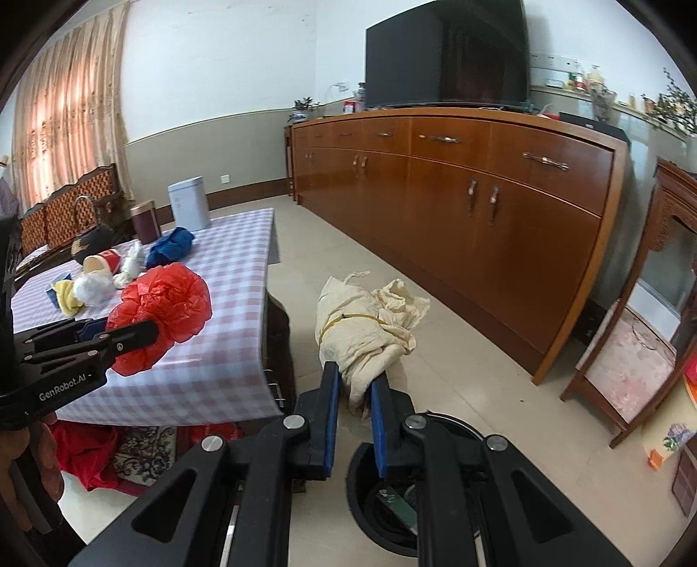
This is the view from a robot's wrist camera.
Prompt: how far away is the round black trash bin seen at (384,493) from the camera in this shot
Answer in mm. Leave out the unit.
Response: 408

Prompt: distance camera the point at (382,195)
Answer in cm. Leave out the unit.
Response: 118.6

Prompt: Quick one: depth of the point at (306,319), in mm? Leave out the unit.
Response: 990

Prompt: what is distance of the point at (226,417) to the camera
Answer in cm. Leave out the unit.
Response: 26.4

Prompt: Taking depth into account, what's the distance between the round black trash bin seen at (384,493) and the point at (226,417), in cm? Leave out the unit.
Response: 34.0

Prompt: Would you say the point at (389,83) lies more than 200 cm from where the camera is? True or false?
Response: false

